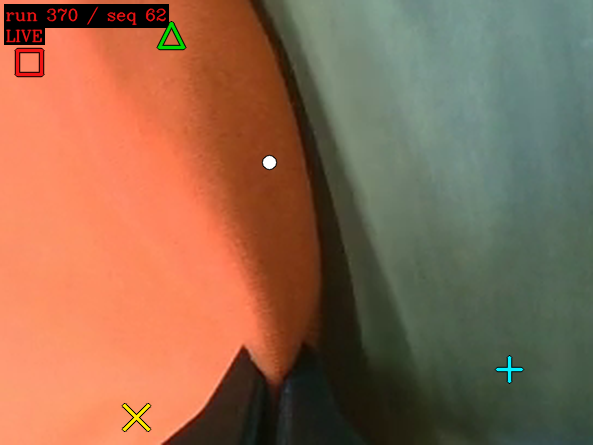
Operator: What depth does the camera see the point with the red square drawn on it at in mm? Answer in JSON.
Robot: {"value_mm": 172}
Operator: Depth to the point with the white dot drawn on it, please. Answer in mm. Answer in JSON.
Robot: {"value_mm": 140}
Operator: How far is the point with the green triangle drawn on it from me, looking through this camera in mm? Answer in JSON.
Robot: {"value_mm": 139}
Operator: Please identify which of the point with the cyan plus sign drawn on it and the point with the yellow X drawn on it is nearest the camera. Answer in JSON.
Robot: {"value": "point with the cyan plus sign drawn on it"}
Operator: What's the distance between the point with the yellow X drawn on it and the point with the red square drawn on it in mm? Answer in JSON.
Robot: {"value_mm": 76}
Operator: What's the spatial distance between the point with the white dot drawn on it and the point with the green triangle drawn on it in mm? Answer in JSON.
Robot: {"value_mm": 26}
